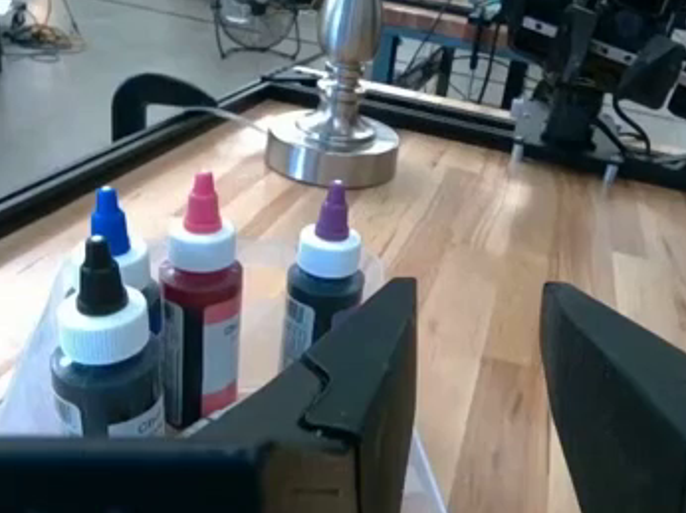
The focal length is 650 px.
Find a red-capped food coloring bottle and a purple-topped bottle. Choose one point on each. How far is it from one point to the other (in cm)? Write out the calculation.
Red-capped food coloring bottle: pixel (201, 272), depth ≈ 26.2 cm
Purple-topped bottle: pixel (324, 276), depth ≈ 27.4 cm
Gap in the image plane ≈ 4.8 cm
Depth gap = 27.4 − 26.2 = 1.2 cm
Distance = √(gap in the image plane² + depth gap²) = √(4.8² + 1.2²) = 4.9 cm
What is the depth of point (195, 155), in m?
0.599
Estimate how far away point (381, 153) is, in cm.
60.2
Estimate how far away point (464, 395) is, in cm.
35.9
